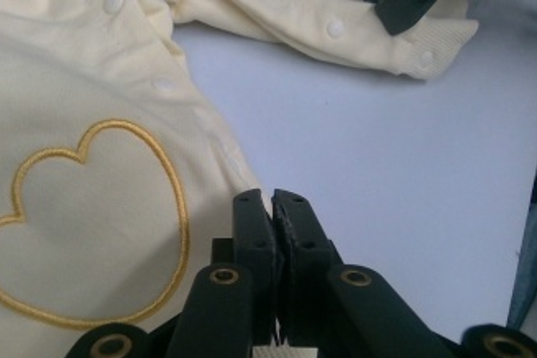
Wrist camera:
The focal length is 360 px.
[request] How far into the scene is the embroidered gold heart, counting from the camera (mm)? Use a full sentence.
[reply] In this image, the depth of the embroidered gold heart is roughly 128 mm.
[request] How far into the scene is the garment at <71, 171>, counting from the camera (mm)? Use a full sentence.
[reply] In this image, the depth of the garment at <71, 171> is roughly 118 mm.
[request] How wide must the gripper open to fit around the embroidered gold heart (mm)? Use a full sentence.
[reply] The embroidered gold heart has a width of 61 mm.
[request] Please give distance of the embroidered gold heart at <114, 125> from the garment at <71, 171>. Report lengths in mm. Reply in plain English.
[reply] Straight-line distance, the embroidered gold heart at <114, 125> to the garment at <71, 171>: 23 mm.
